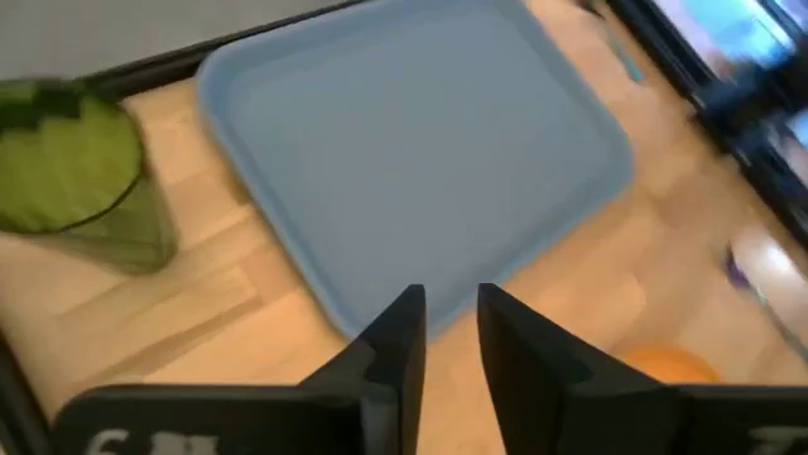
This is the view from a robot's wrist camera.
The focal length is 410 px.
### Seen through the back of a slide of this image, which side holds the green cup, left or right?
Right

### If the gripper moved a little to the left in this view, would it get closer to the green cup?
Yes

